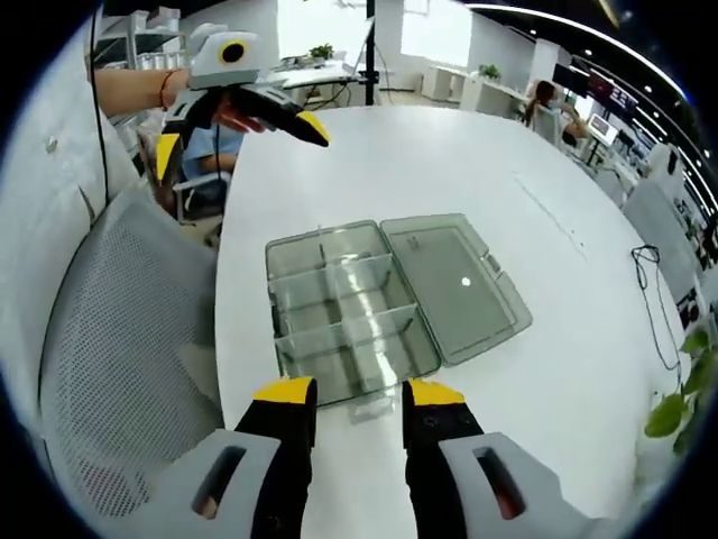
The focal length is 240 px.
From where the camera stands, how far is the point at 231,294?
0.789 feet

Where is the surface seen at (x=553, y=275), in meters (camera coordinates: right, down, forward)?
(0.282, 0.001, 0.260)

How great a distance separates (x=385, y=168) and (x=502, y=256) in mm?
246

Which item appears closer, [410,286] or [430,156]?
[410,286]

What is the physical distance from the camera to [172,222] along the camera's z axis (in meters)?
0.216

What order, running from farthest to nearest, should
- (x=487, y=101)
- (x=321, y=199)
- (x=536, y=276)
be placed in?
1. (x=487, y=101)
2. (x=321, y=199)
3. (x=536, y=276)

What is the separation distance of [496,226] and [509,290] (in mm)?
143

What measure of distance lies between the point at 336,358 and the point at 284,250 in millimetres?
117

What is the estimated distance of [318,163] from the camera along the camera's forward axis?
403mm

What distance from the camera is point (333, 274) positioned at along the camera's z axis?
209 mm

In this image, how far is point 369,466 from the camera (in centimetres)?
14.7

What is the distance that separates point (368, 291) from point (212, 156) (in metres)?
0.906

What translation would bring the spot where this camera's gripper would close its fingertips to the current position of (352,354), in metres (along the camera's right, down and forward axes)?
(-0.010, 0.010, 0.081)

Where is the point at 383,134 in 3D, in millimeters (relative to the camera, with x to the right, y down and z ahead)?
(56, -335, 495)

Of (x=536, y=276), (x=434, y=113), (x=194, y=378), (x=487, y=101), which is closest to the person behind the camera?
(x=194, y=378)

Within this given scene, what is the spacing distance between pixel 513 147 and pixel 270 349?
0.788 meters

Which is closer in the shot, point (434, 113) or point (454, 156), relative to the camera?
point (454, 156)

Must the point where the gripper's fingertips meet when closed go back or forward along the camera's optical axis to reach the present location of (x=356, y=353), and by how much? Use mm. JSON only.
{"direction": "forward", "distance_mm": 81}

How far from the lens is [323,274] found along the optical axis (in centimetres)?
20.3

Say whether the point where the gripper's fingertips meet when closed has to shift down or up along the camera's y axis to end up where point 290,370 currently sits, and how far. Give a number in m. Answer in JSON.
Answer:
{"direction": "down", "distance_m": 0.023}

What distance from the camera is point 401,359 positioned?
202mm

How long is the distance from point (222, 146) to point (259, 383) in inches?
41.48

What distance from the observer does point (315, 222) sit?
12.05 inches

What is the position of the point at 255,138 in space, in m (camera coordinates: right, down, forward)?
(-0.274, -0.357, 0.506)

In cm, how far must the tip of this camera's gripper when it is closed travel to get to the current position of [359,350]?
8.2

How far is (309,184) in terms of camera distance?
36.1 cm

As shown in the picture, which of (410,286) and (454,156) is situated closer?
(410,286)
